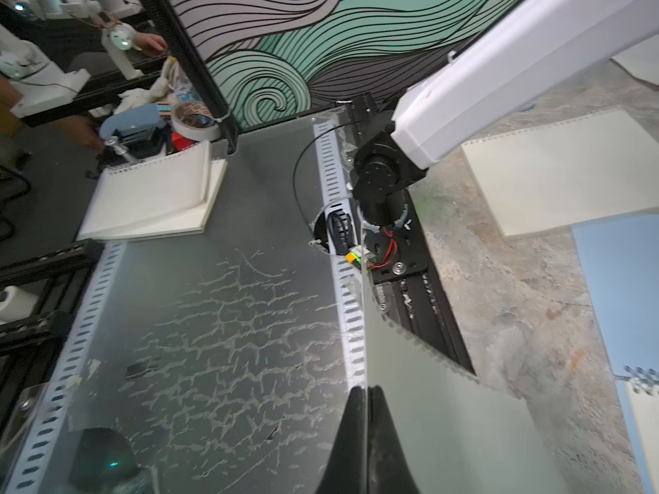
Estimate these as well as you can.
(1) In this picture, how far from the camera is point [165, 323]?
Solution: 39.4 cm
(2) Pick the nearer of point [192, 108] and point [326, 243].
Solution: point [326, 243]
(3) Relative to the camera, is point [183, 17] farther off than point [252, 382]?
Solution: yes
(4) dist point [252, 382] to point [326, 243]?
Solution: 18.4 cm
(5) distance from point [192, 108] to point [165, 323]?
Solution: 40.2 cm
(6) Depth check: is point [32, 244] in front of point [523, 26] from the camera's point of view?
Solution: no
